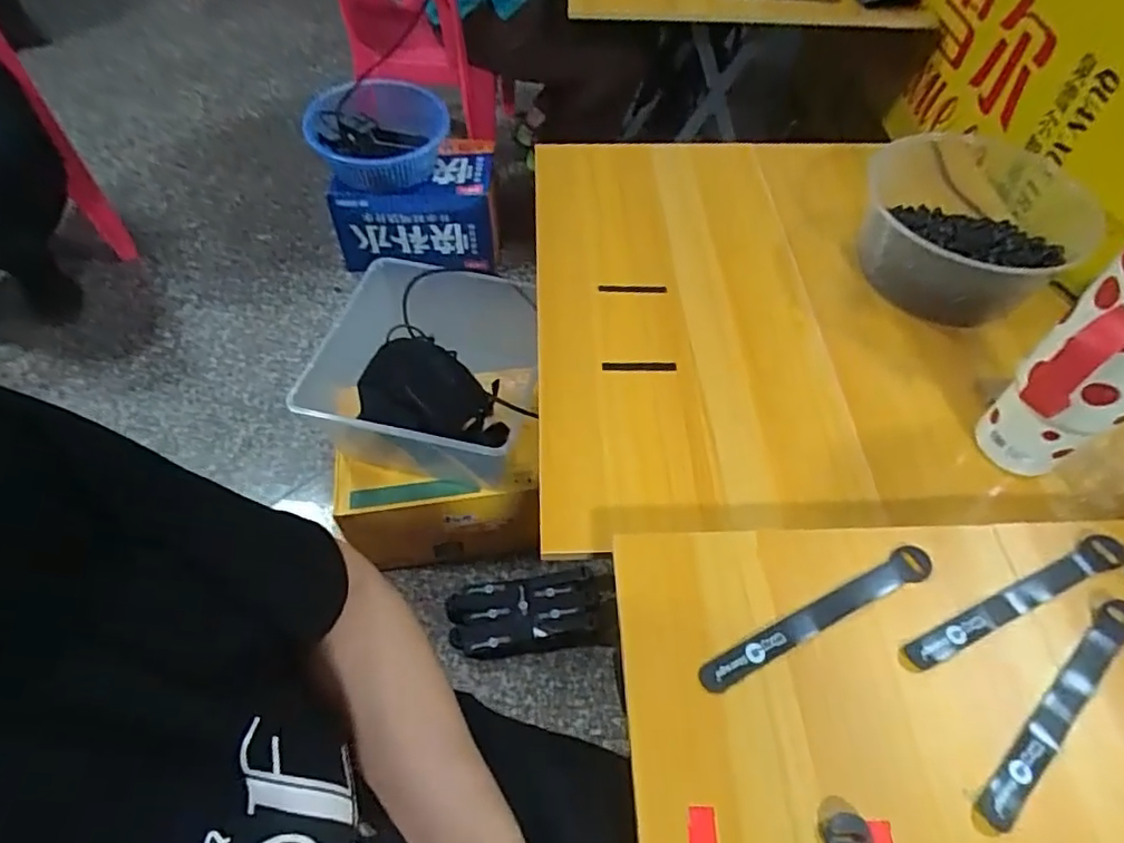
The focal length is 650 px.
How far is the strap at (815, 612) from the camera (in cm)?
46.2
